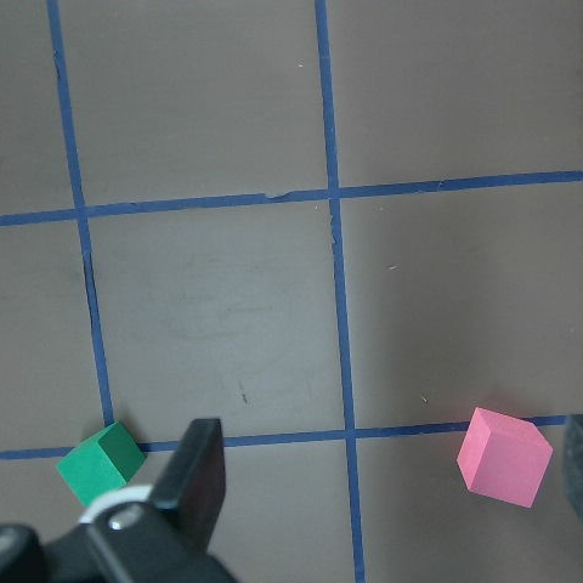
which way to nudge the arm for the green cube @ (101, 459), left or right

left

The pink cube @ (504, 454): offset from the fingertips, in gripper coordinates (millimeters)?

115 millimeters right, 173 millimeters down and 311 millimeters forward

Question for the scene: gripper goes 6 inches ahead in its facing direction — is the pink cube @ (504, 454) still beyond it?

yes

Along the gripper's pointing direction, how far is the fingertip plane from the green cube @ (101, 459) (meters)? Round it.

0.32 meters

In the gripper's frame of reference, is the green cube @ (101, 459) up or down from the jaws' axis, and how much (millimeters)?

188 millimeters down

